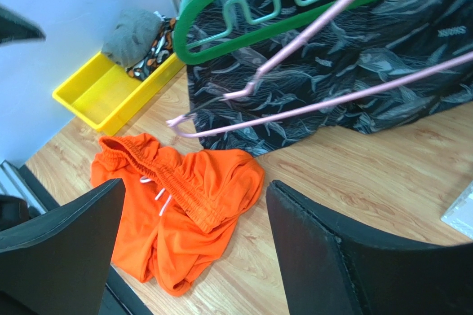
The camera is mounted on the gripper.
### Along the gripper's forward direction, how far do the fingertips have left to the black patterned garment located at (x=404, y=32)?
0.283 m in the pointing direction.

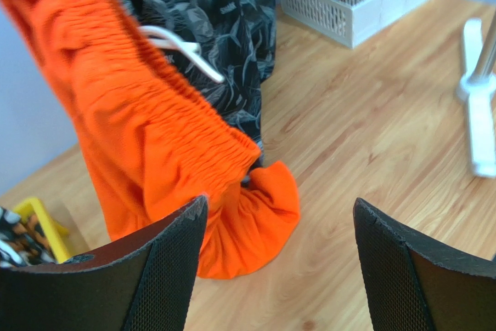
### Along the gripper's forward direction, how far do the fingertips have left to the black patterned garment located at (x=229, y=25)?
0.367 m in the pointing direction.

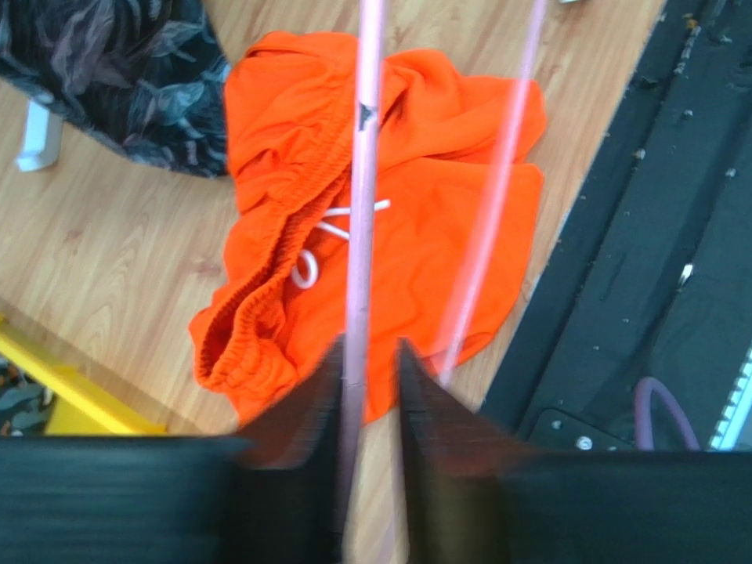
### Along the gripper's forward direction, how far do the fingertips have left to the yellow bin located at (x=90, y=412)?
0.109 m in the pointing direction.

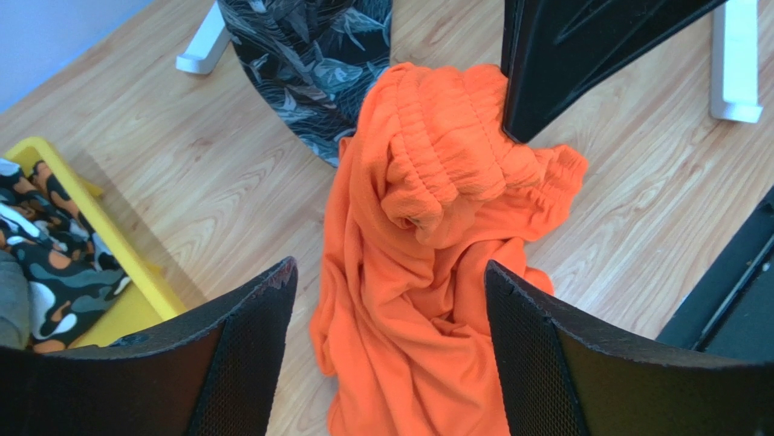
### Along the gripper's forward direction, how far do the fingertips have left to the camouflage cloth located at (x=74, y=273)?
0.100 m in the pointing direction.

